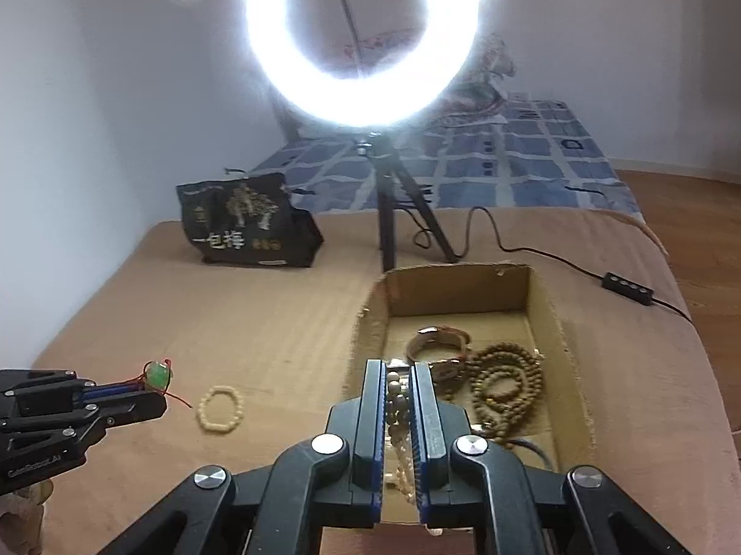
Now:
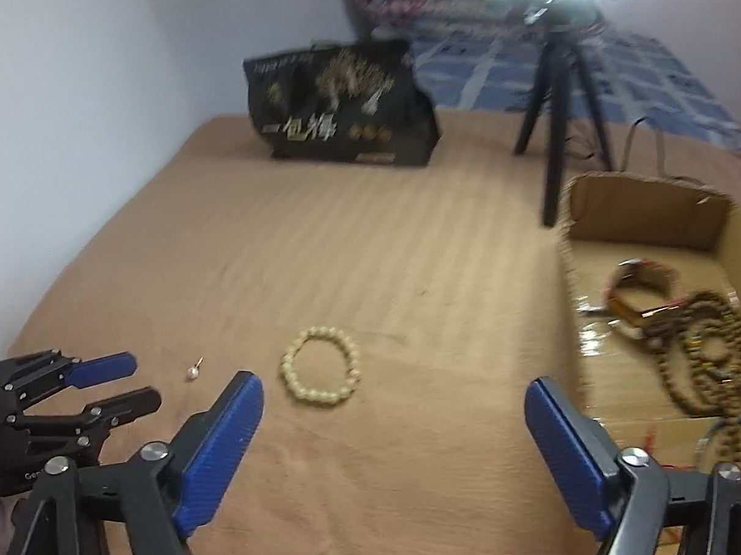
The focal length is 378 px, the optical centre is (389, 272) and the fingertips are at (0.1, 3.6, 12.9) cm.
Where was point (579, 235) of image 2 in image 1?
[402, 313]
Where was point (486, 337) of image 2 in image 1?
[322, 388]
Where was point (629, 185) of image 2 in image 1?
[434, 271]
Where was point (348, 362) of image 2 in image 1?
[236, 407]
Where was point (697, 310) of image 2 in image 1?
[487, 360]
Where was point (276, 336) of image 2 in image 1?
[196, 391]
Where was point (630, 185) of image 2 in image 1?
[434, 271]
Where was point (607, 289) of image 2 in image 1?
[406, 351]
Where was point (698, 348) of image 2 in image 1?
[482, 388]
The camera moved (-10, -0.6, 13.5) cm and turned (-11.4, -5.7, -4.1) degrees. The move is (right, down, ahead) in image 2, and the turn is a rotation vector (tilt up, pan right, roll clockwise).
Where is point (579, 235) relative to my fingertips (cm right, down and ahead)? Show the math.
Same point in image 1: (402, 313)
Lens distortion: too large to triangulate
Depth ≈ 28.5 cm
Right of the camera ≈ 15.8 cm
Down from the camera ≈ -3.1 cm
Offset = (right, down, depth) − fingertips = (15.8, -3.1, 28.5) − (0.1, 3.6, 12.9) = (15.7, -6.7, 15.6) cm
If I closed now, would that point be between the fingertips? no
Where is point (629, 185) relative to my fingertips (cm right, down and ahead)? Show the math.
Same point in image 1: (434, 271)
Lens distortion: too large to triangulate
Depth ≈ 24.6 cm
Right of the camera ≈ 18.7 cm
Down from the camera ≈ -6.8 cm
Offset = (right, down, depth) − fingertips = (18.7, -6.8, 24.6) − (0.1, 3.6, 12.9) = (18.6, -10.4, 11.7) cm
If I closed now, would that point be between the fingertips? no
